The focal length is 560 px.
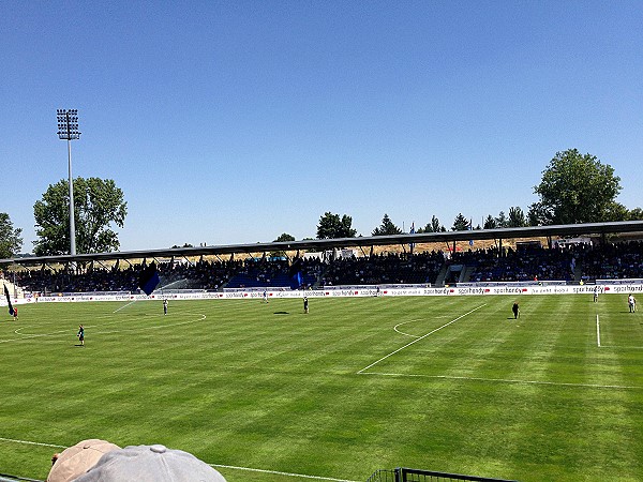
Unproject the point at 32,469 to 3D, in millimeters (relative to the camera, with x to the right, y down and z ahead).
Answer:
(-8063, 6387, 15625)

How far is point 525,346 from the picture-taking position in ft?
97.5

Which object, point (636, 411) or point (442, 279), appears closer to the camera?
point (636, 411)

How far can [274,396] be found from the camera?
21.8m

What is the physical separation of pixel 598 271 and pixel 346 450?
6379 cm

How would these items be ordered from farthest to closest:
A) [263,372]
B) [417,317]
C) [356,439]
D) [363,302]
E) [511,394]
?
[363,302] → [417,317] → [263,372] → [511,394] → [356,439]

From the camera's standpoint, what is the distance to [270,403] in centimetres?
2097

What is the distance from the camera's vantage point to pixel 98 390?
2441 cm

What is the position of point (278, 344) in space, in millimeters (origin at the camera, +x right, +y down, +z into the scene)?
(-2632, 6271, 33938)

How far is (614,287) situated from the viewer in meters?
59.8

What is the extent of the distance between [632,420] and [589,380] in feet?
16.6

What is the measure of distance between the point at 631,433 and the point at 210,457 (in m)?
12.1

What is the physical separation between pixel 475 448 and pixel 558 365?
11287mm

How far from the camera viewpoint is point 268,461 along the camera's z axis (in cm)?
1552

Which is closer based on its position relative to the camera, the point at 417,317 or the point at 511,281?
the point at 417,317

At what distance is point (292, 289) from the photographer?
3083 inches

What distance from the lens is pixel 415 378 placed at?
77.8 feet

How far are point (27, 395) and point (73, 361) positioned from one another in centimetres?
745

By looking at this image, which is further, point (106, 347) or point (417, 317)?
point (417, 317)

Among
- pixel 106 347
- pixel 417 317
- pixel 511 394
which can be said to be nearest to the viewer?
pixel 511 394

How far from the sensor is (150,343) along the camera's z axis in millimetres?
37094

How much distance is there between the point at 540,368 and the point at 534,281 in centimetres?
4432

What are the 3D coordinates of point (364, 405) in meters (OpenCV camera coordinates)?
(1.56, 5.93, 20.17)
